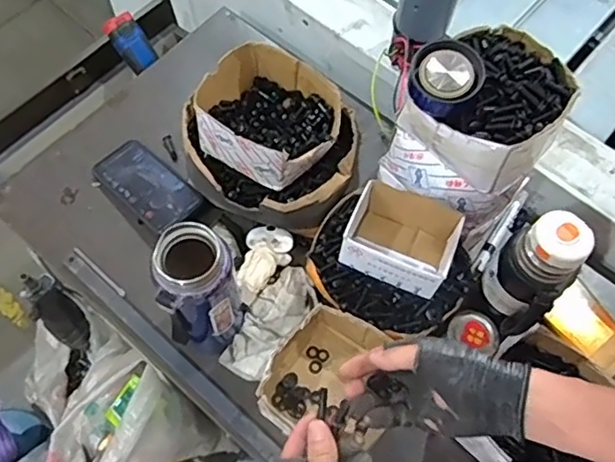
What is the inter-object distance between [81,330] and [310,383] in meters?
0.375

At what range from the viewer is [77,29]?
5.709 ft

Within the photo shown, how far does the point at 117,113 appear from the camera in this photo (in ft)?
2.826

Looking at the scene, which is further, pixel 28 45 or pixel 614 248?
pixel 28 45

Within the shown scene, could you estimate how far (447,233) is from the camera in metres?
0.668

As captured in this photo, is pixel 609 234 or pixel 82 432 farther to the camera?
pixel 82 432

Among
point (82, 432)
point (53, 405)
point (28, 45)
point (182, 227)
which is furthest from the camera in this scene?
point (28, 45)

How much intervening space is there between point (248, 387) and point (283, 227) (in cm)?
21.0

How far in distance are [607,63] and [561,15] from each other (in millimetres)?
109

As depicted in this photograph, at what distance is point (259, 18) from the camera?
99.0 cm

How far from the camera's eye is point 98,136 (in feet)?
2.769

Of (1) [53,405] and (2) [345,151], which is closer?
(2) [345,151]

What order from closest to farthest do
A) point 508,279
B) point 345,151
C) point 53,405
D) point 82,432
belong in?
point 508,279 → point 345,151 → point 82,432 → point 53,405

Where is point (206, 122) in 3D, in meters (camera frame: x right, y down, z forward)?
(-0.120, -0.130, 0.695)

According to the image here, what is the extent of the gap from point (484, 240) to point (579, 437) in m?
0.358

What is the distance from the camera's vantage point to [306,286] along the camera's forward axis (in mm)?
733

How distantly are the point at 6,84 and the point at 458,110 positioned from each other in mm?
1544

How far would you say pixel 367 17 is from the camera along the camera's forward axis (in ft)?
2.859

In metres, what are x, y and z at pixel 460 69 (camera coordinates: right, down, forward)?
(0.146, -0.154, 0.557)

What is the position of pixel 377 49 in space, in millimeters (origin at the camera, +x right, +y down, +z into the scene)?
(101, -262, 844)

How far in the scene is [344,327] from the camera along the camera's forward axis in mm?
733

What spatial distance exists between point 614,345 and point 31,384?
1.027m

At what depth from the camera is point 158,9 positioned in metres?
1.055
